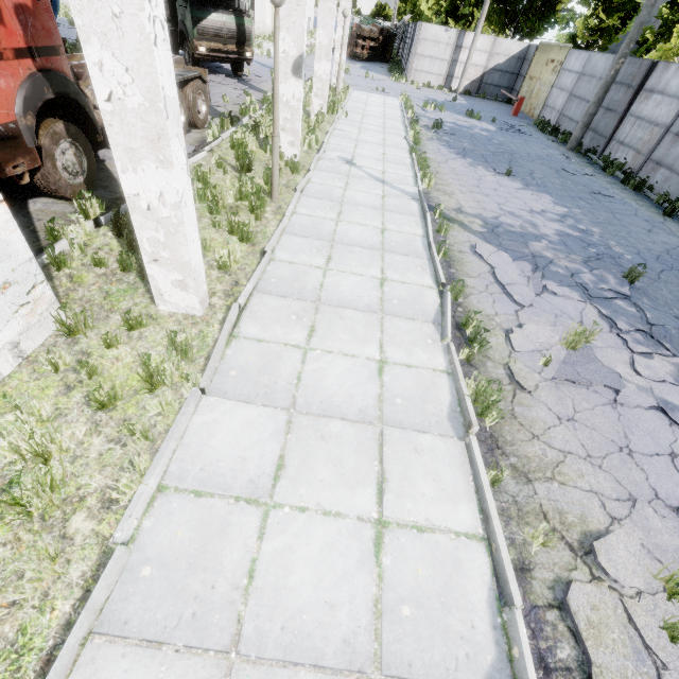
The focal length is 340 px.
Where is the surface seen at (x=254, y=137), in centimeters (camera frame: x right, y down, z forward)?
(-252, -596, 1002)

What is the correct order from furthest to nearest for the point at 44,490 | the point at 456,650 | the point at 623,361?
1. the point at 623,361
2. the point at 44,490
3. the point at 456,650

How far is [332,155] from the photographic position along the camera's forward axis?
35.1ft

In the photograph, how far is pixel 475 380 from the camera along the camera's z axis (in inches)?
177

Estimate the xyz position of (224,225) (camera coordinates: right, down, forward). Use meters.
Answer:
(-2.07, -2.05, 6.11)

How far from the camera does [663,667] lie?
2588 millimetres

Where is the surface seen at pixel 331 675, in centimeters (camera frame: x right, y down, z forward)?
(-5, 228, 230)

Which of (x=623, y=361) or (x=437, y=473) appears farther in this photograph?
(x=623, y=361)

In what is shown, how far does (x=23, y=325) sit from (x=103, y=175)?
209 inches

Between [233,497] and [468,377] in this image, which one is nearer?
[233,497]

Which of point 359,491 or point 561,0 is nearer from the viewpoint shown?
point 359,491

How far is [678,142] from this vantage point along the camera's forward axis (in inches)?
482

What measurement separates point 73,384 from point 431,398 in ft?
13.1

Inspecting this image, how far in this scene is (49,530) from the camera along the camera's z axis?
266cm

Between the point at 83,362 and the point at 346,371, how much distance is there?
2871 millimetres

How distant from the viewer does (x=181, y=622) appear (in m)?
2.39

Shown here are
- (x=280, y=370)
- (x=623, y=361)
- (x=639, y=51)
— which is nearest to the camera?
(x=280, y=370)

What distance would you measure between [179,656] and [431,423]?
2.91m

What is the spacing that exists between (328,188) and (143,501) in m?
7.97

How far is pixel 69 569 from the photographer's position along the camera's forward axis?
2508 millimetres

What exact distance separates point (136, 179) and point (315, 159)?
7374 mm

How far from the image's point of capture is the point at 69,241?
5238 mm

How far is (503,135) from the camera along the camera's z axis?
1741cm
